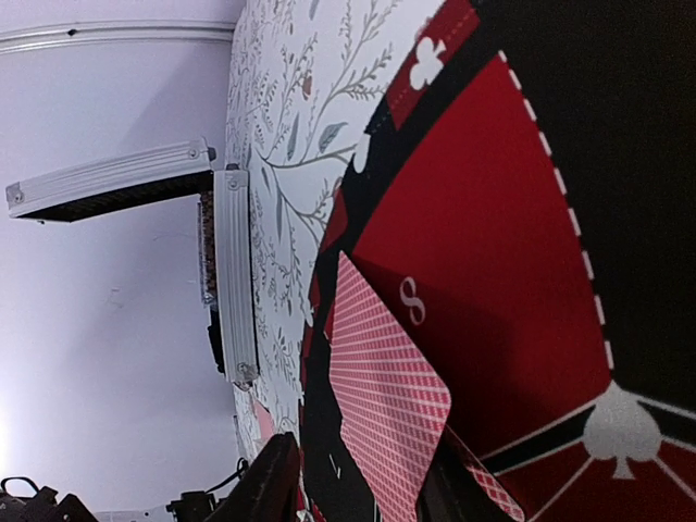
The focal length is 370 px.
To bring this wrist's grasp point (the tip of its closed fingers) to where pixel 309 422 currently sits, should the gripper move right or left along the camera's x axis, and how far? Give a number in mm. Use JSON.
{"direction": "left", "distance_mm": 25}

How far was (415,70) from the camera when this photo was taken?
0.09m

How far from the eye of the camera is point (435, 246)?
0.09 meters

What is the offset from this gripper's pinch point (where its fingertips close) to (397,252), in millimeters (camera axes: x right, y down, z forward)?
(13, -54, 15)

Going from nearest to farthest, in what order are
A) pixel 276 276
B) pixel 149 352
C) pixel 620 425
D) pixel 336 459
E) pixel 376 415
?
1. pixel 620 425
2. pixel 376 415
3. pixel 336 459
4. pixel 276 276
5. pixel 149 352

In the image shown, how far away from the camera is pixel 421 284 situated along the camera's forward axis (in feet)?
0.32

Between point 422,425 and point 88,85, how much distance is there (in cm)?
65.7

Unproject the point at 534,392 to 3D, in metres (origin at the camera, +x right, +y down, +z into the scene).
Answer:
(0.036, 0.026, 0.064)

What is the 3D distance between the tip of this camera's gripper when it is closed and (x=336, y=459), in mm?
86

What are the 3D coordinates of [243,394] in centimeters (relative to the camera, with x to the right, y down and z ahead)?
(-15.5, 19.5, 49.8)

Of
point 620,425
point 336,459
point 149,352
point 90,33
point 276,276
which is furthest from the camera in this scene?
point 149,352

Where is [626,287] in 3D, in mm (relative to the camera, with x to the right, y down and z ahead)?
(43, 4, 47)

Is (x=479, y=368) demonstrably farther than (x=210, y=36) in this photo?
No

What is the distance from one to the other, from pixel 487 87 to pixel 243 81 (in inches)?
14.75

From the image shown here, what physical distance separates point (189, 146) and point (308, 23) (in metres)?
0.18

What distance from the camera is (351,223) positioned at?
0.13 m

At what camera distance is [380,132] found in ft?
0.37

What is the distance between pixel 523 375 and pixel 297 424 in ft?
0.67

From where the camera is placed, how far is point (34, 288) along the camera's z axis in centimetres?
48.0

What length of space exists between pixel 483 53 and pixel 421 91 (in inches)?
0.94

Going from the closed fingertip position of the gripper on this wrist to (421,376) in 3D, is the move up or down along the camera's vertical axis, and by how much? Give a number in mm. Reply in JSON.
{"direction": "up", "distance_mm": 23}

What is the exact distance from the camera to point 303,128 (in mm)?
186

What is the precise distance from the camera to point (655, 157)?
0.04 meters

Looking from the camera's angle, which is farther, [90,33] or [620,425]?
[90,33]

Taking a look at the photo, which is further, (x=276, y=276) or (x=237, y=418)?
(x=237, y=418)

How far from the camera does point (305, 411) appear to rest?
0.672 feet

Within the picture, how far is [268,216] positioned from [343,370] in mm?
156
